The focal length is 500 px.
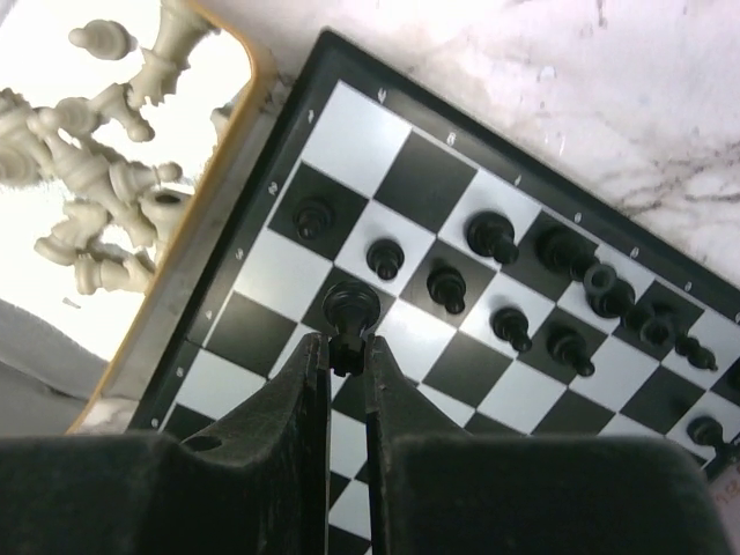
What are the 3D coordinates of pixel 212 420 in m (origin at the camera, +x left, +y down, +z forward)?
(0.075, 0.068, 0.238)

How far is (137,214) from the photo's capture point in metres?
0.208

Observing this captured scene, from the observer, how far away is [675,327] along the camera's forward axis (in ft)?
0.722

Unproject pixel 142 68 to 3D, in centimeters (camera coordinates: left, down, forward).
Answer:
(8.4, -7.7, 18.5)

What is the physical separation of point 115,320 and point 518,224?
188mm

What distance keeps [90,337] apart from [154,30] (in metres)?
0.140

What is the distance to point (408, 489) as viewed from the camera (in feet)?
0.105

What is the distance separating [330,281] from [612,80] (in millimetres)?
144

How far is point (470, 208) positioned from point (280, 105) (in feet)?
0.290

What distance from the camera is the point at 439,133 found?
196 mm

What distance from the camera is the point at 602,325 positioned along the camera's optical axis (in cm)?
22.8

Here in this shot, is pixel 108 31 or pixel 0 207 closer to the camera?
pixel 108 31

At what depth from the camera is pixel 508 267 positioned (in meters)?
0.216

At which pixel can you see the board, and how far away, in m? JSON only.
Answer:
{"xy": [394, 174], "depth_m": 0.201}

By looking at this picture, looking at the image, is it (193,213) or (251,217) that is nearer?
(193,213)

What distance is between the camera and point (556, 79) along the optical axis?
0.676 feet

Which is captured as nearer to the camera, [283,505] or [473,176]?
[283,505]

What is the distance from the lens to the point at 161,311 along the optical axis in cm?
22.9
